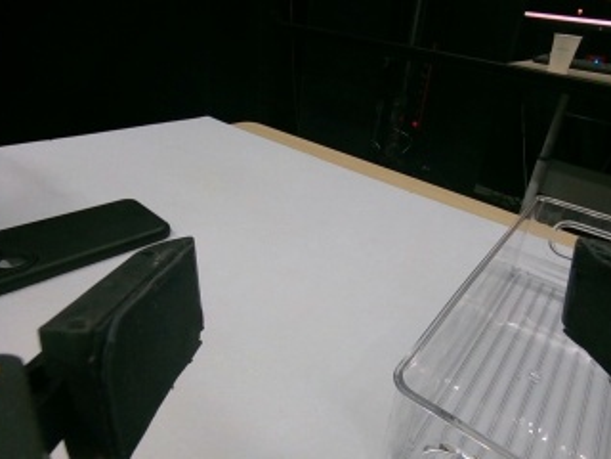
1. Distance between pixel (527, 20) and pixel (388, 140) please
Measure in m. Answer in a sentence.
The segment joining pixel (527, 20) and pixel (388, 140) has a length of 0.80 metres.
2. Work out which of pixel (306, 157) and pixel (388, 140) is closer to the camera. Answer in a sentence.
When pixel (306, 157) and pixel (388, 140) are compared by distance to the camera, the closer is pixel (306, 157).
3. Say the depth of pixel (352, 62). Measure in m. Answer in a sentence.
Pixel (352, 62) lies at roughly 1.65 metres from the camera.
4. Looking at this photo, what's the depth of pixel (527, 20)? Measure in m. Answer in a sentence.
Pixel (527, 20) has a depth from the camera of 1.39 metres.
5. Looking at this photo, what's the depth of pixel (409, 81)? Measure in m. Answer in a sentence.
Looking through the camera, pixel (409, 81) is about 2.04 metres away.
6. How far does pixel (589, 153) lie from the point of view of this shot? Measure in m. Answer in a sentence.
From the lens, pixel (589, 153) is about 1.55 metres away.
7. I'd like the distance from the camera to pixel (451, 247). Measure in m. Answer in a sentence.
Pixel (451, 247) lies at roughly 0.39 metres from the camera.
